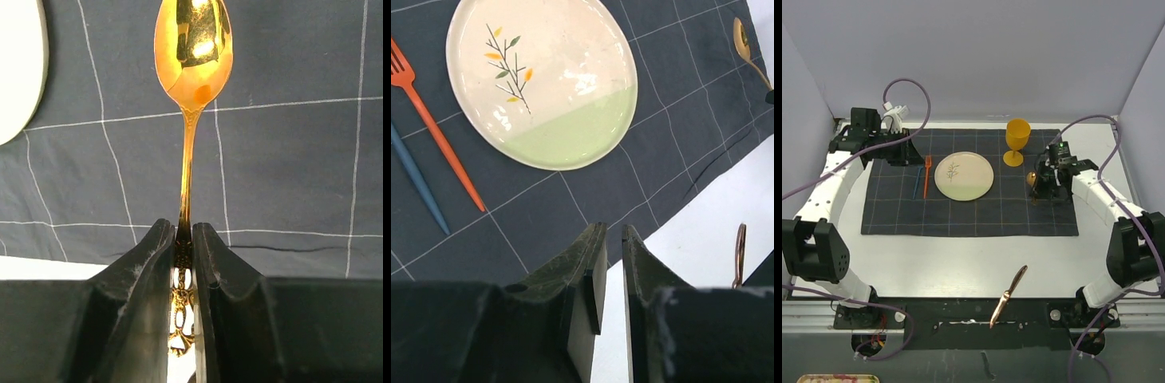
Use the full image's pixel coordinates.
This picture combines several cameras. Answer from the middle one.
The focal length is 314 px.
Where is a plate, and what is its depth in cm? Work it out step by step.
Location: (544, 80)
Opposite edges: (451, 85), (638, 85)
Span in pixels = 638 − 451 = 187 px
Actual span ≈ 21.0 cm
Depth = focal length × actual span ÷ span in pixels = 314 × 21.0 ÷ 187 = 35.3 cm
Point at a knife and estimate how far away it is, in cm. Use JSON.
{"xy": [739, 255], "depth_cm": 53.2}
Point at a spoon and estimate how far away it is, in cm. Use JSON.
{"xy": [756, 64], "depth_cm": 53.3}
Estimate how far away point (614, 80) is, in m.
0.380
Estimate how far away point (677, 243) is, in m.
0.458
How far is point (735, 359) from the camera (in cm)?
2.9
